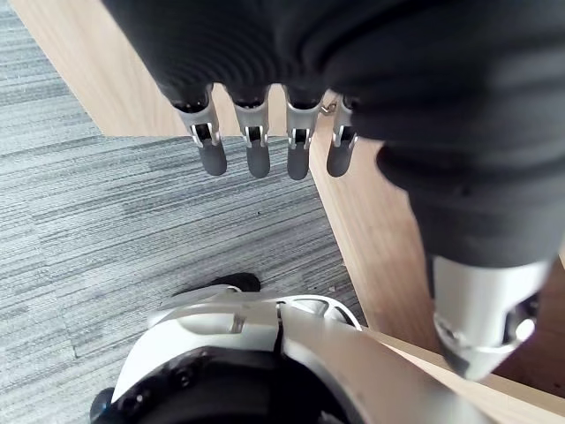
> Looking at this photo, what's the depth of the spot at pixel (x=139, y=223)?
From the viewpoint of this photo, the spot at pixel (x=139, y=223) is 0.557 metres away.
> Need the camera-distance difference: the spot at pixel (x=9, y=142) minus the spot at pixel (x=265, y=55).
The front-to-back separation from the spot at pixel (x=265, y=55) back to the spot at pixel (x=9, y=142) is 0.452 metres.
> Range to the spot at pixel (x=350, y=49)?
The range from the camera to the spot at pixel (x=350, y=49) is 0.046 metres.
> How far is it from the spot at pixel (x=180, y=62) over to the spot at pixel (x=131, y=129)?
Straight-line distance, the spot at pixel (x=180, y=62) to the spot at pixel (x=131, y=129): 0.529 metres.
